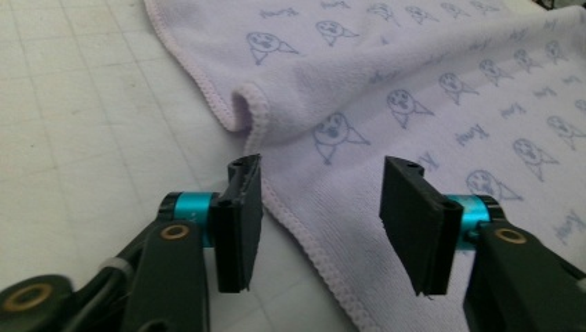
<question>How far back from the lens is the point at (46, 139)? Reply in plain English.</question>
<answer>Estimated at 10.5 cm.</answer>
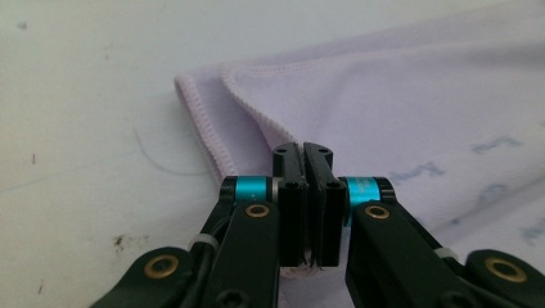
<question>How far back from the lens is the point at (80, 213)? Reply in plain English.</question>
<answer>Estimated at 11.2 cm.</answer>
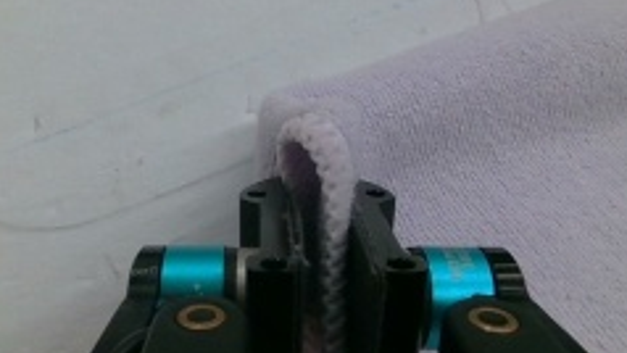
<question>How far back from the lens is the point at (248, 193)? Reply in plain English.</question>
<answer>Estimated at 9.5 cm.</answer>
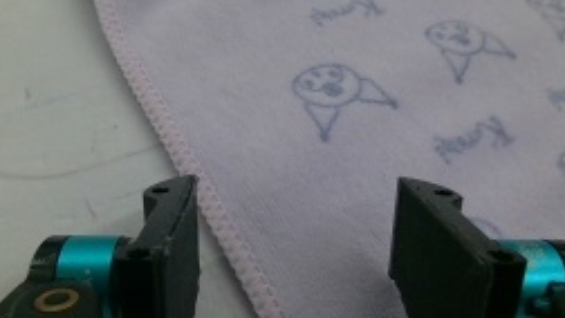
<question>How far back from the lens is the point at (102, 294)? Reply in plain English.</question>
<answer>Estimated at 7.2 cm.</answer>
